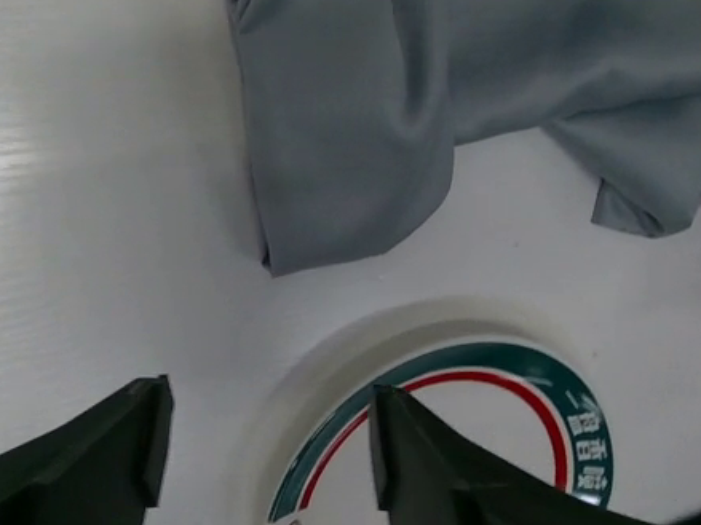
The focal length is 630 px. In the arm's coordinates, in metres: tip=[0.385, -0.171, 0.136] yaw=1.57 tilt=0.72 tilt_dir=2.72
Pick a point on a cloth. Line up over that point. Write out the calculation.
Cloth: at (392, 50)
Where the gripper would land: (180, 304)
Offset right in the image ≈ 0.066 m
Offset up in the image ≈ 0.093 m
Image right, in the arm's axes = (cos(yaw), sin(yaw)) = (cos(1.57), sin(1.57)) = (0.001, 1.000)
Image up, in the arm's axes = (-sin(yaw), cos(yaw)) = (-1.000, 0.001)
Move = offset right × image right + offset up × image up = 0.066 × (0.001, 1.000) + 0.093 × (-1.000, 0.001) = (-0.093, 0.066) m
New position = tip + move = (0.385, -0.171) + (-0.093, 0.066) = (0.292, -0.105) m
Length of the move = √((-0.093)² + 0.066²) = 0.114 m
Lined up before moving (within 0.02 m)? 0.114 ≥ 0.02, so no
